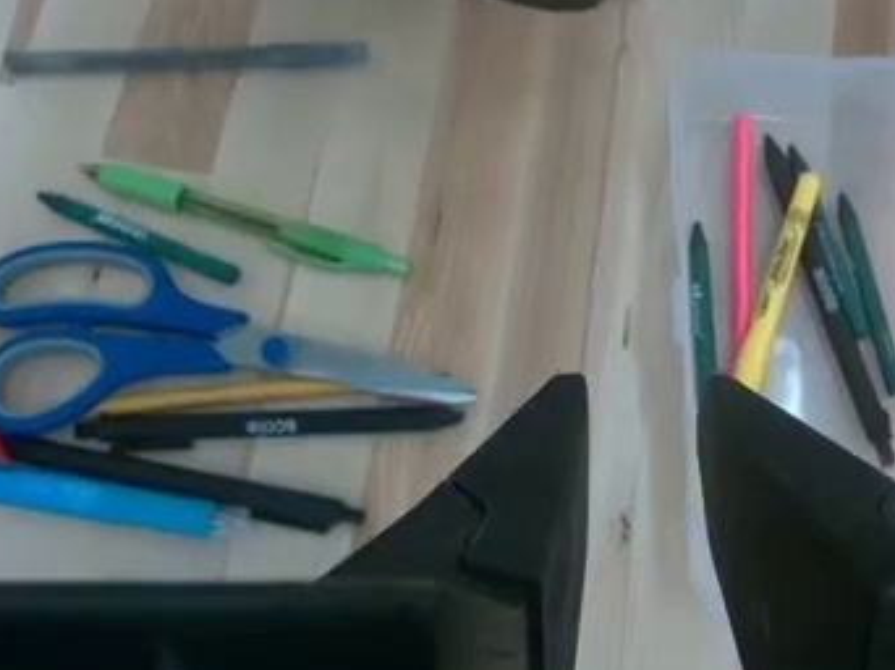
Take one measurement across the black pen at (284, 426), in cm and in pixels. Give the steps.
Actual size ≈ 14.3 cm
Endpoints: (77, 434), (461, 420)
Size in the image = √((461 - 77)² + (434 - 420)²) = 384 px
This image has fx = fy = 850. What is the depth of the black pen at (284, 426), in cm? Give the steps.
Depth = focal length × actual size / size in the image = 850 × 14.3 / 384 = 31.7 cm
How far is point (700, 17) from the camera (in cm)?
39.6
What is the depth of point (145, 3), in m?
0.373
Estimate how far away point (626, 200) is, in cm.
36.6
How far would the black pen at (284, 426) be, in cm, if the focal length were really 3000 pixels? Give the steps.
Depth = focal length × actual size / size in the image = 3000 × 14.3 / 384 = 111.7 cm
